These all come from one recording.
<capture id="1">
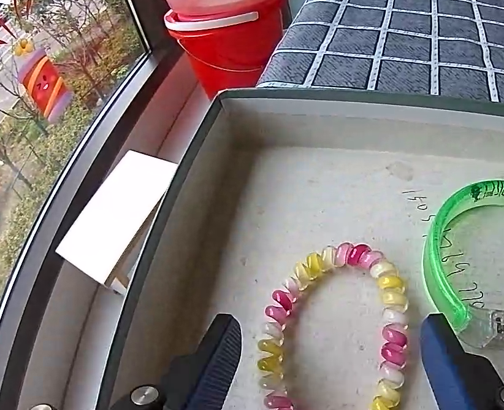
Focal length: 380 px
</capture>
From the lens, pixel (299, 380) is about 4.9 inches away.
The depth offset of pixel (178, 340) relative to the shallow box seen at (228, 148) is -1.8 inches.
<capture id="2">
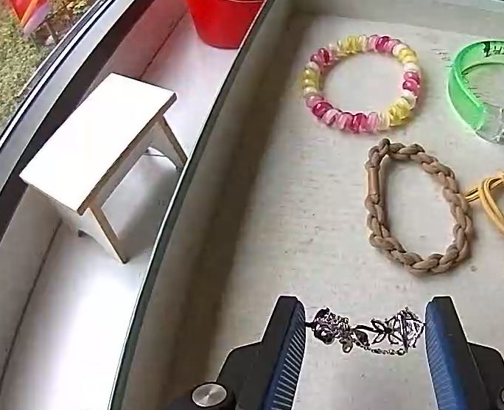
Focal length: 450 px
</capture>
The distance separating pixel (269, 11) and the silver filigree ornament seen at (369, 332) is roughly 6.9 inches.
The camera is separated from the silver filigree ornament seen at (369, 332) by 4.8 inches.
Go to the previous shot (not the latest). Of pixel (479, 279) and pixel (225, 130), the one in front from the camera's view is pixel (479, 279).
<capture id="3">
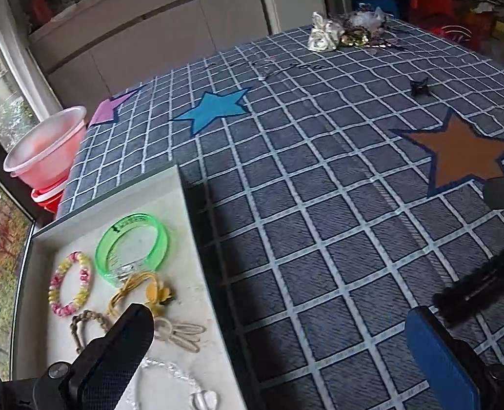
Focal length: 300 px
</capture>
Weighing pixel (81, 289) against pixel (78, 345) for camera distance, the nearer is pixel (78, 345).
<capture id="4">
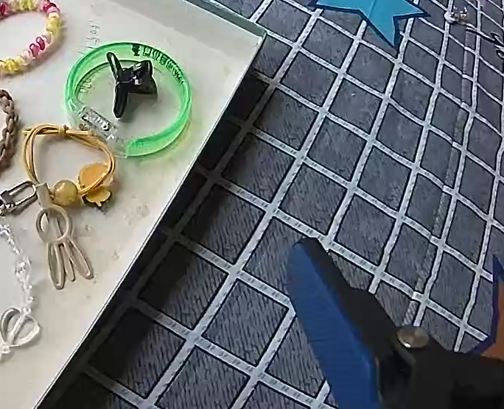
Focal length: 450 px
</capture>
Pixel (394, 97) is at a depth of 13.1 inches.
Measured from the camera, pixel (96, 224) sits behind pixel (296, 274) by 4.3 inches.
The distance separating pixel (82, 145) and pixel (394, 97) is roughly 9.1 inches.
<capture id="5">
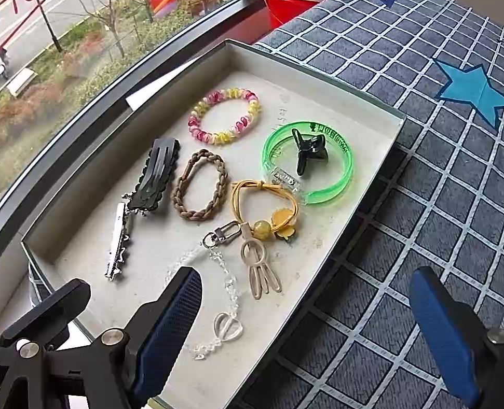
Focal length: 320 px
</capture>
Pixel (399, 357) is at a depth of 7.6 inches.
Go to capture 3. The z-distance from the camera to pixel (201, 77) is 21.3 inches.
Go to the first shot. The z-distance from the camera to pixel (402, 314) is 5.0 inches.
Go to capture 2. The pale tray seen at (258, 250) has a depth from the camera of 7.1 inches.
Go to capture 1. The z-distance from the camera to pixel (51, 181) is 32.5 inches.
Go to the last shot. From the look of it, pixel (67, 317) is 4.6 inches from the camera.
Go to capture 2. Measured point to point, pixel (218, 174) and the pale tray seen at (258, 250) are 1.4 inches apart.
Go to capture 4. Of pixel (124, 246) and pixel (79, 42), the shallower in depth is pixel (124, 246).
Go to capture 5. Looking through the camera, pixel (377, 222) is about 9.6 inches away.
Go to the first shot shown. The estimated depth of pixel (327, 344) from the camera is 5.1 inches.
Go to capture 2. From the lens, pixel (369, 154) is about 7.4 inches away.
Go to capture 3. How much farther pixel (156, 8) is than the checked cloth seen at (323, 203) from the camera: 35.2 inches.
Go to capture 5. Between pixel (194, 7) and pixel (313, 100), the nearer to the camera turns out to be pixel (313, 100).
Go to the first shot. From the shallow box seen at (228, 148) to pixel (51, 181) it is 31.4 inches.
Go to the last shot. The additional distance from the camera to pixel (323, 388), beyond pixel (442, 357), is 4.6 inches.
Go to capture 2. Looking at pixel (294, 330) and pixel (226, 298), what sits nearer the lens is pixel (294, 330).
